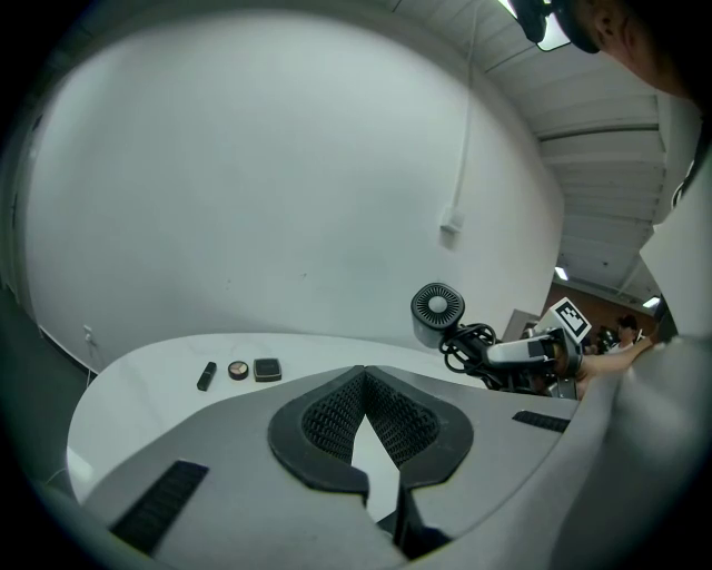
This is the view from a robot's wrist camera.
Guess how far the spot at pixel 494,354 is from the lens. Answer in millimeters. 157 mm
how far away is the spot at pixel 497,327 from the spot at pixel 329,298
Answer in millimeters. 1270 mm
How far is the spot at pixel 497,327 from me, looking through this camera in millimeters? 1039 mm
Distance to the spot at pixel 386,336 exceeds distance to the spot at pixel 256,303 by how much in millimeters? 199 mm
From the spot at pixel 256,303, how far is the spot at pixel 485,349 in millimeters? 619 mm
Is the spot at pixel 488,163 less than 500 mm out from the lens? no
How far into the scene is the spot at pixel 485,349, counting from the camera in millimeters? 168 mm
